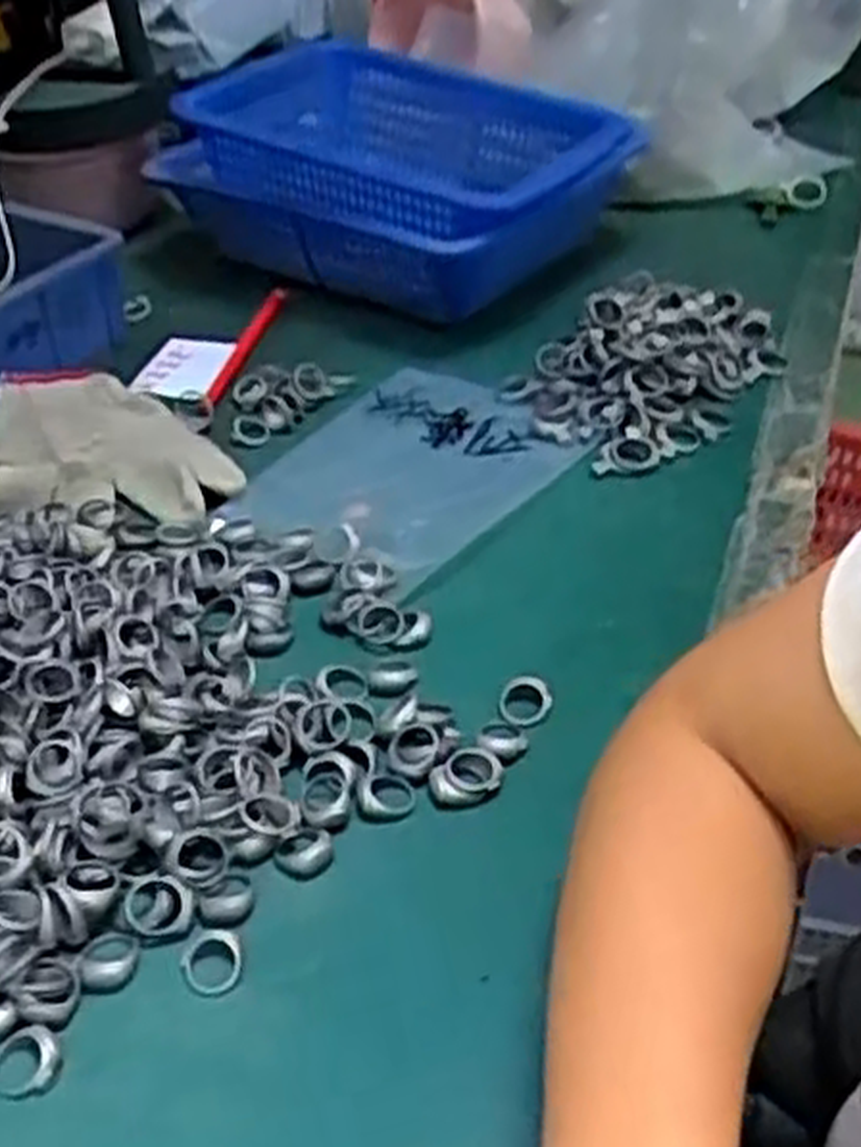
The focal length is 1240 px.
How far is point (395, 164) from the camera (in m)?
0.845
